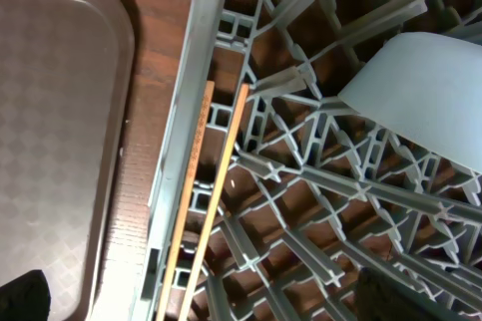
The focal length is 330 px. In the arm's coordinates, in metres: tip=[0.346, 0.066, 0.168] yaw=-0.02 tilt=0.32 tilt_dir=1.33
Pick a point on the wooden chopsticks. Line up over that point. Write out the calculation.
Wooden chopsticks: at (218, 179)
Going straight down, the gripper lands at: (180, 198)
Offset right in the picture ~ 0.028 m
Offset up in the picture ~ 0.014 m
Picture right, in the arm's axes = (cos(yaw), sin(yaw)) = (cos(-0.02), sin(-0.02)) = (1.000, -0.020)
Picture up, in the arm's axes = (-sin(yaw), cos(yaw)) = (0.020, 1.000)
Move = offset right * picture right + offset up * picture up = 0.028 * (1.000, -0.020) + 0.014 * (0.020, 1.000) = (0.028, 0.013) m
New position = tip + move = (0.346, 0.066) + (0.028, 0.013) = (0.374, 0.079) m
Distance to move = sqrt(0.028**2 + 0.013**2) = 0.031 m
Already lined up (within 0.02 m)? 0.031 >= 0.02, so no
